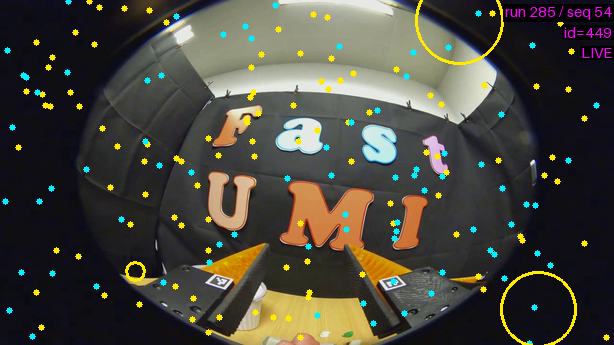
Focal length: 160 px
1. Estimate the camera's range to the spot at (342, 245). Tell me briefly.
Somewhere near 21.3 inches.
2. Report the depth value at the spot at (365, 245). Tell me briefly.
Somewhere near 21.3 inches.
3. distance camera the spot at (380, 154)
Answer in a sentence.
It's about 25.9 inches away.
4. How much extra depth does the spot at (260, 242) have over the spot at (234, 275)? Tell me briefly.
Roughly 19.5 inches farther from the camera.
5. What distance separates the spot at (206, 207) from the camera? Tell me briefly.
Maybe 24.6 inches.
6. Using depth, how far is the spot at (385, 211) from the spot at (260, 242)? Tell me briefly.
Estimated: 21.5 inches.
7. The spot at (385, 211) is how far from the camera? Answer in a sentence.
That's 22.5 inches.
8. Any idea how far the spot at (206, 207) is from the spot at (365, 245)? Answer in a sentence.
My estimate is 29.8 inches.
